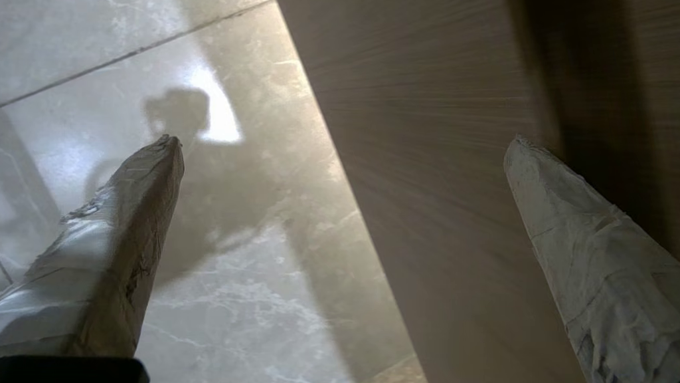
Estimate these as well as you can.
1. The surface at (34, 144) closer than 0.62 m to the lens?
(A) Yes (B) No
(A)
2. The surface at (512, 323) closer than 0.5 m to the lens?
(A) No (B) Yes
(B)
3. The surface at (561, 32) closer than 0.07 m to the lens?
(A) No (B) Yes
(A)
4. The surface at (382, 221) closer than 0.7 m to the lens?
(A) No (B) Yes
(B)
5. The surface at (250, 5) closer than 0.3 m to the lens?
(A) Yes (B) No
(B)
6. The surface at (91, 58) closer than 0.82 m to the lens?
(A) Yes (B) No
(A)
